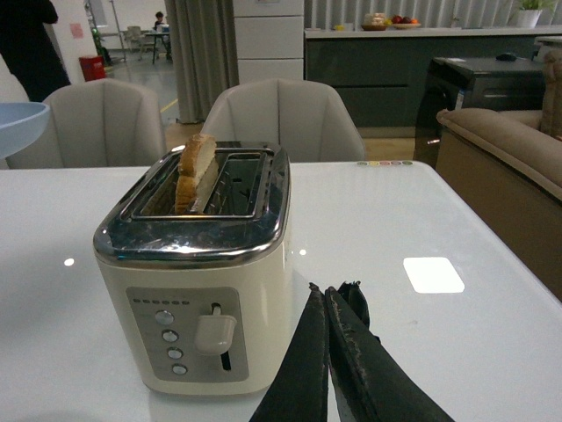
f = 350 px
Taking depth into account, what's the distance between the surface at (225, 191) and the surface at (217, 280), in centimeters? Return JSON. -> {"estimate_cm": 15.6}
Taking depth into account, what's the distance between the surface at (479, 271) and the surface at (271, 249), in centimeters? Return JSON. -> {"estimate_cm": 39.4}
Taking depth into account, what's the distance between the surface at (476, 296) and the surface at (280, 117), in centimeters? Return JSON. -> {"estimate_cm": 72.8}
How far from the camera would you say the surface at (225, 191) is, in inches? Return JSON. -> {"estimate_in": 15.1}
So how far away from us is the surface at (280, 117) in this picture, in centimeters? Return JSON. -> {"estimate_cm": 101.6}
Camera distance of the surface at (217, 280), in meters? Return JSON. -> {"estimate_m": 0.246}
